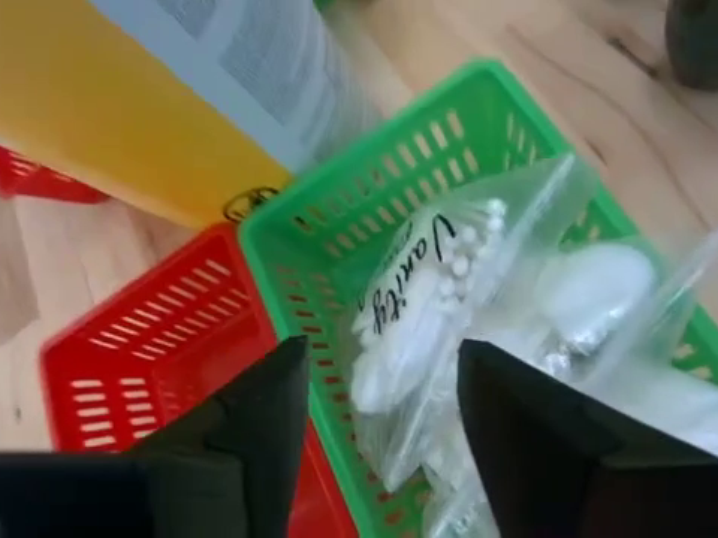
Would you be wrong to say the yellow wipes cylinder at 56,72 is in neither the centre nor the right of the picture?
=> No.
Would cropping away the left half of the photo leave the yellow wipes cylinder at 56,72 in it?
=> No.
